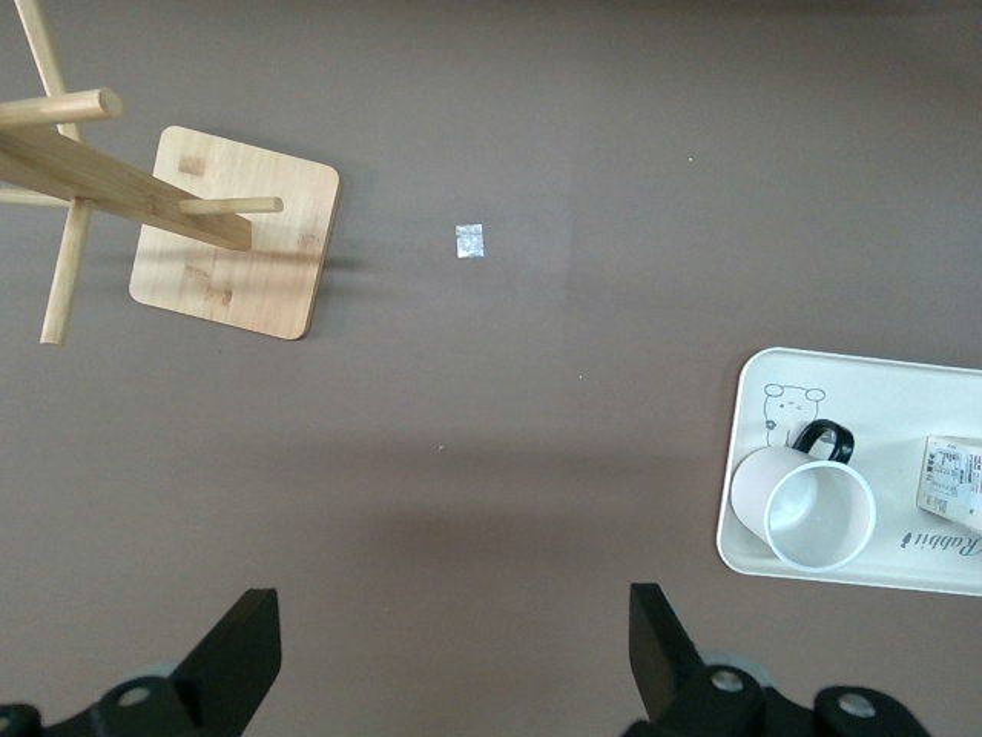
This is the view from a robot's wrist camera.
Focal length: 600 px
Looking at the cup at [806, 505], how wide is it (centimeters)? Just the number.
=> 9.7
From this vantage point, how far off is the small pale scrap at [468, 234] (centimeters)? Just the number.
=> 54.7
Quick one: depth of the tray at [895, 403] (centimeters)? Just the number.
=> 57.1
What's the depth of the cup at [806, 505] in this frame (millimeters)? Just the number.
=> 577
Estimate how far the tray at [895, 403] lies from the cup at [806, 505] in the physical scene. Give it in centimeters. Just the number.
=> 13.1
